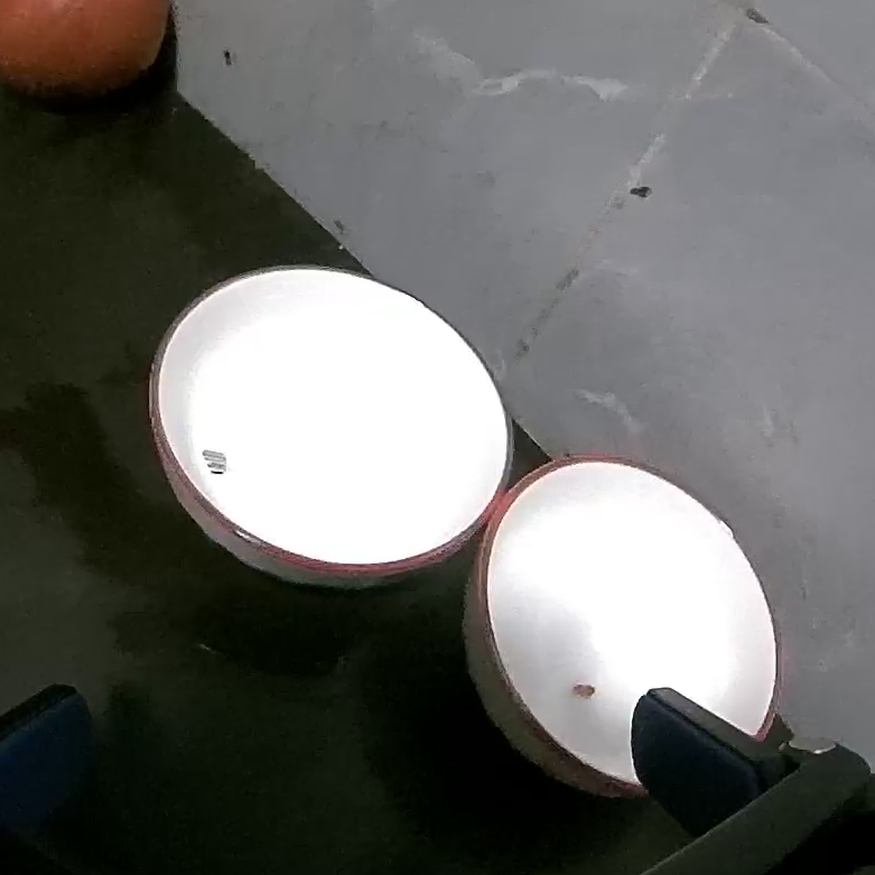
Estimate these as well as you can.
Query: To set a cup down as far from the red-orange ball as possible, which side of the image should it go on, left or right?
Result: Right
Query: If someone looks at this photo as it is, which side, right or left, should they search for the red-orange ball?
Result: Left
